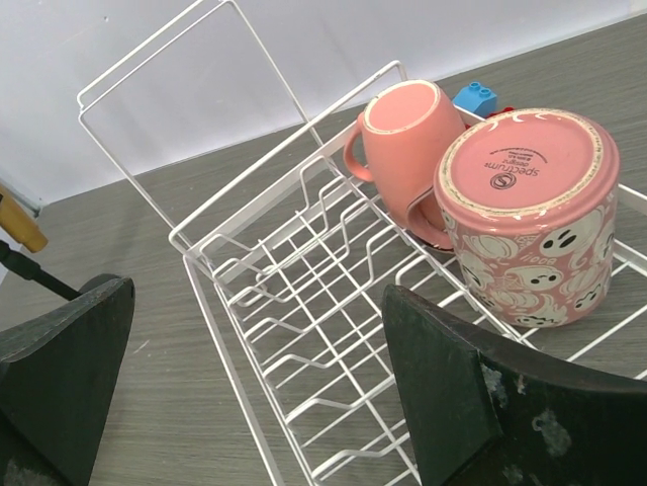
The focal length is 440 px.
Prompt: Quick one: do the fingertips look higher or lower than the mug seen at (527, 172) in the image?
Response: Lower.

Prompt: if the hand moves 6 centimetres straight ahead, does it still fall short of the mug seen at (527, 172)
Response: Yep.

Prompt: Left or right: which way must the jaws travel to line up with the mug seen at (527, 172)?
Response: Right.

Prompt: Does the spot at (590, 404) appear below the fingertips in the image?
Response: Yep.

